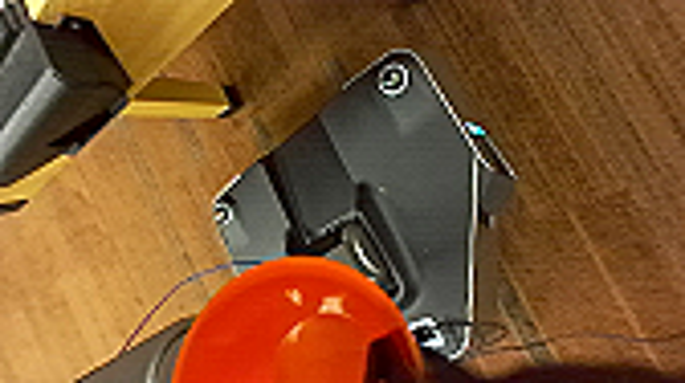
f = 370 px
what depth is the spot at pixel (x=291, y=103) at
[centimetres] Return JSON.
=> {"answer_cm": 110.0}
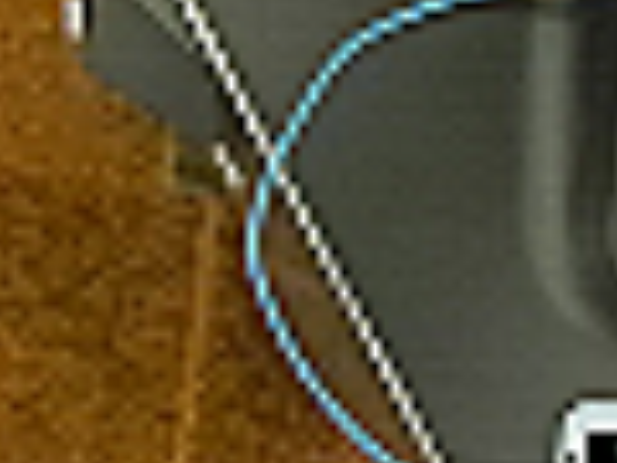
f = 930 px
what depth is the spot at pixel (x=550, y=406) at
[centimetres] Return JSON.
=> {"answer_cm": 40.7}
